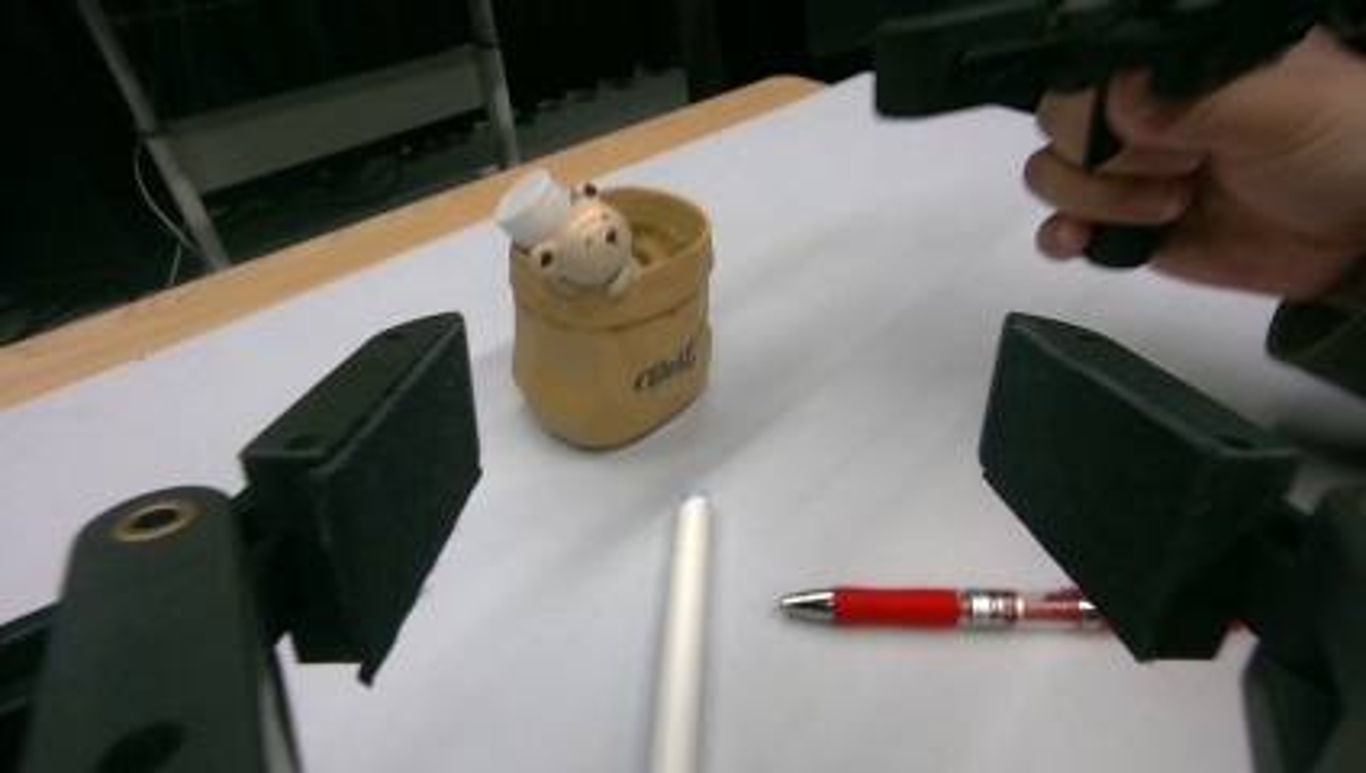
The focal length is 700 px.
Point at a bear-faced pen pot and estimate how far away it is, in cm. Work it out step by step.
Location: (610, 346)
Opposite edges: (517, 317), (707, 317)
Span in pixels = 707 − 517 = 190 px
Actual span ≈ 7.3 cm
Distance from the camera = focal length × actual span / span in pixels = 700 × 7.3 / 190 = 26.9 cm
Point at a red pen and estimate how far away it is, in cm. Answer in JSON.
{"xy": [932, 607], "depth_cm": 21.8}
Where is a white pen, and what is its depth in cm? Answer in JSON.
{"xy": [684, 620], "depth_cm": 22.2}
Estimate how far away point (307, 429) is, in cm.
7.3
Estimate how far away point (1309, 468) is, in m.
0.263
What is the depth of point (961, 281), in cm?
37.4
